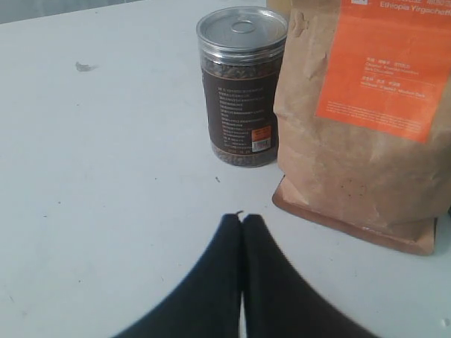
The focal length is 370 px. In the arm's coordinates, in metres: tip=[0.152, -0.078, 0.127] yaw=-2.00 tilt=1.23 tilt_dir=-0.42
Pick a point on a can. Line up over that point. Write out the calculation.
Can: at (242, 85)
Going straight down, the gripper lands: below the image
Gap right in the image ≈ 0.001 m
Gap up in the image ≈ 0.163 m
Image right, in the arm's axes = (cos(yaw), sin(yaw)) = (cos(-2.00), sin(-2.00)) = (-0.416, -0.909)
Image up, in the arm's axes = (-sin(yaw), cos(yaw)) = (0.909, -0.416)
Move = gap right · image right + gap up · image up = 0.001 · (-0.416, -0.909) + 0.163 · (0.909, -0.416) = (0.148, -0.069) m
New position = tip + move = (0.152, -0.078) + (0.148, -0.069) = (0.300, -0.147) m
Distance to move = √(0.148² + (-0.069)²) = 0.163 m
Lined up to begin with (within 0.02 m)? 0.163 ≥ 0.02, so no
